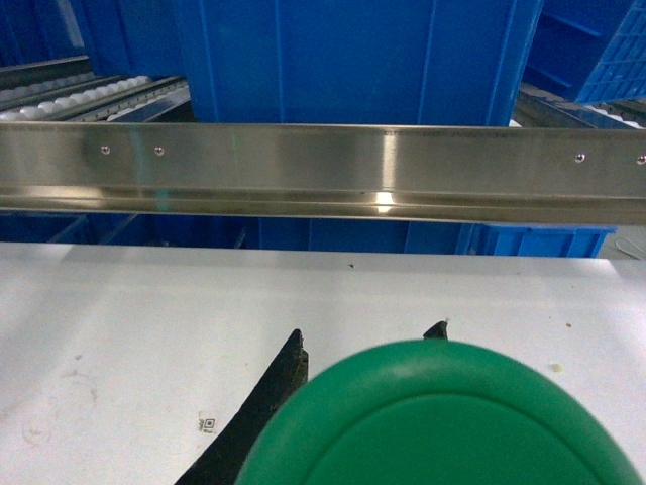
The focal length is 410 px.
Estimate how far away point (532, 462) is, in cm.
6.0
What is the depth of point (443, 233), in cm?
74.2
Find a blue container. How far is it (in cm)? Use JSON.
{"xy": [277, 61], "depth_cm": 36.6}
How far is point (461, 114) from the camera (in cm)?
39.6
